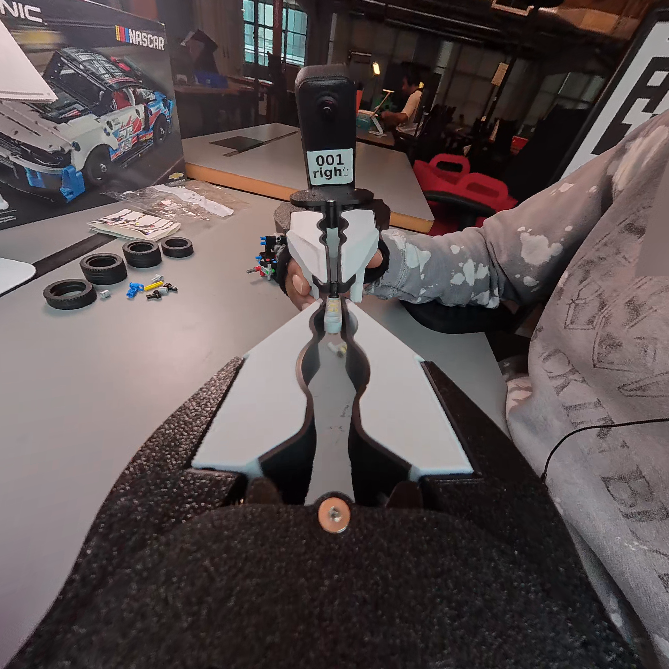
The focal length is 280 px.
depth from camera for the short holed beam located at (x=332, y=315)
13.1 centimeters
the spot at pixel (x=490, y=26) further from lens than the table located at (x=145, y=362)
Yes
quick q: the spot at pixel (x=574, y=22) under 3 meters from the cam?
No
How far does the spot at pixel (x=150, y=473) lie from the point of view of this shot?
6.2 centimeters
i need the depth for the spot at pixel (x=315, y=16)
460.0 centimeters
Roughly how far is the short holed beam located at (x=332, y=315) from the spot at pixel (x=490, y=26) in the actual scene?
672.1 centimeters
